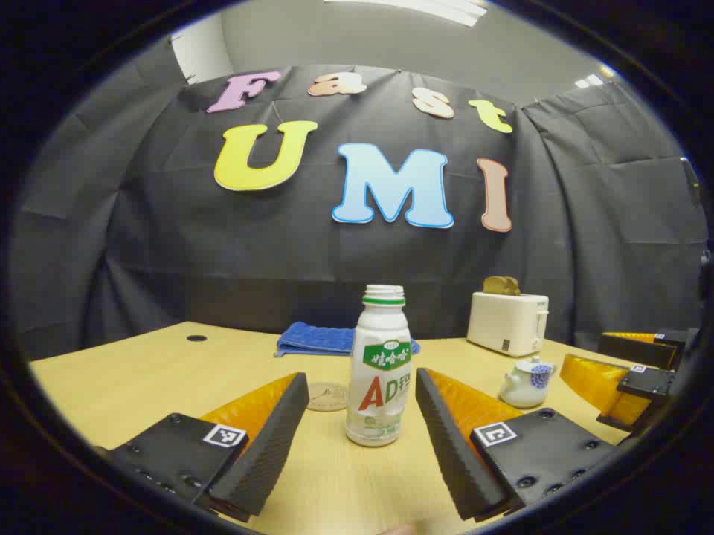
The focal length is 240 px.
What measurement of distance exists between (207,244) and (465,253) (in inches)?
32.19

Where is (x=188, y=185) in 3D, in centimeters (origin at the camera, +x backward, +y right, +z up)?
(-66.6, -61.9, 34.7)

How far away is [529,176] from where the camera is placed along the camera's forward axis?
1.951 ft

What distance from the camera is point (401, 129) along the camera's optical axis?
0.690 metres

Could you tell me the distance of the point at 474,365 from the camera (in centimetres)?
41.4

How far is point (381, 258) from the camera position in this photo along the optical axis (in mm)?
666

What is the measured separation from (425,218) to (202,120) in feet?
3.435

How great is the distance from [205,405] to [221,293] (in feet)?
1.668

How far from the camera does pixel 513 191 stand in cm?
65.5

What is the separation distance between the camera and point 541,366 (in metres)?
0.226

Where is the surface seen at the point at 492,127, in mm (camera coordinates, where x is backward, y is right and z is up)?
(-669, 533, 633)

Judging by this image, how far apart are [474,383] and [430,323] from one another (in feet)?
1.113

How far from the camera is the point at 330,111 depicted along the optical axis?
691 millimetres

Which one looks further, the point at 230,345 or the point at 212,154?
the point at 212,154

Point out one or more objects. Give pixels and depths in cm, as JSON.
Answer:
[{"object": "round coaster", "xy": [326, 396], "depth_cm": 30.2}, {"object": "white bottle", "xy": [379, 371], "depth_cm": 18.7}, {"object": "teapot", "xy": [526, 380], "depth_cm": 22.0}]

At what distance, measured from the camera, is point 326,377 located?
37.1cm
